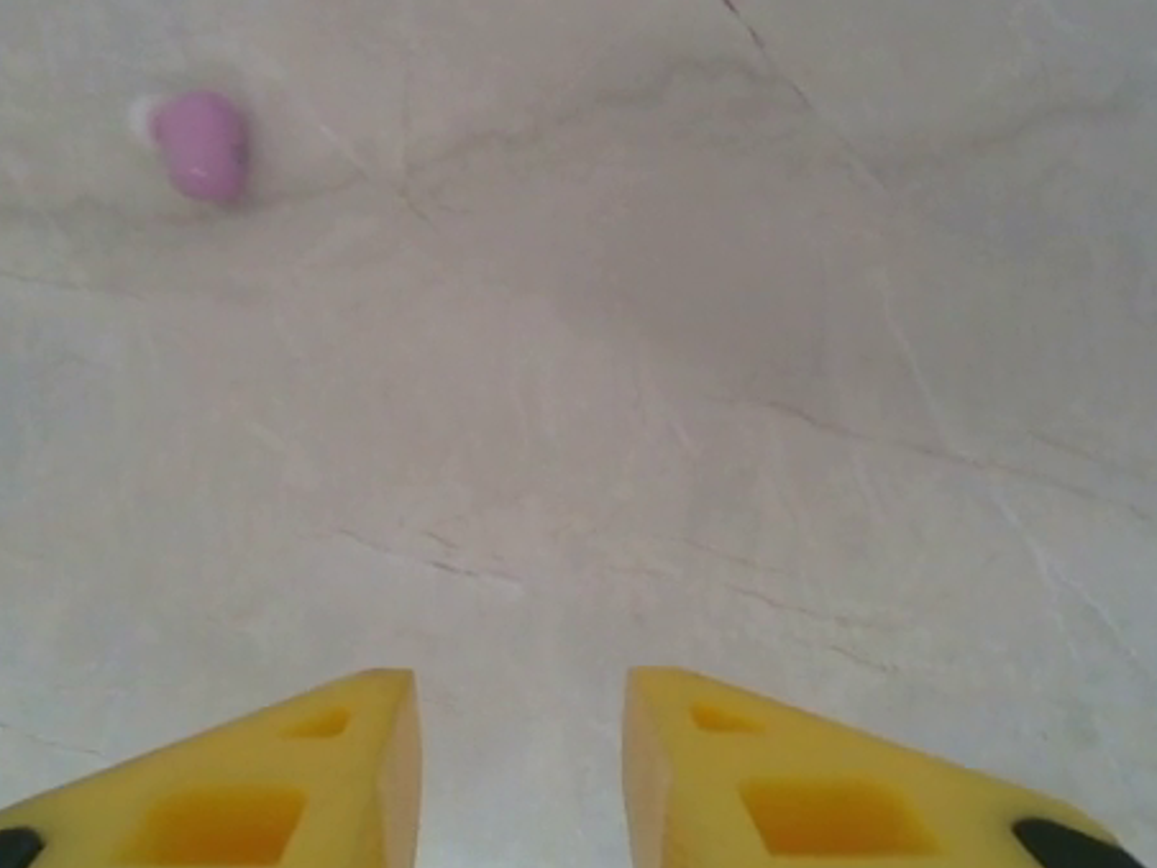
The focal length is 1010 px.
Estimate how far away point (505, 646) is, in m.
0.181
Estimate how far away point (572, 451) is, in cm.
18.1
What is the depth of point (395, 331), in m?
0.191
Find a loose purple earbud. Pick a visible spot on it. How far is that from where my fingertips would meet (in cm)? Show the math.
Where the fingertips would meet: at (518, 720), depth ≈ 9.3 cm
Loose purple earbud: at (203, 144), depth ≈ 20.3 cm
Ahead = object depth - fingertip depth = 20.3 - 9.3 = 11.0 cm
Right of the fingertips ≈ -6.2 cm
Down from the fingertips ≈ -7.5 cm
Distance = √(ahead² + right² + down²) = √(11.0² + (-6.2)² + (-7.5)²) = 14.7 cm
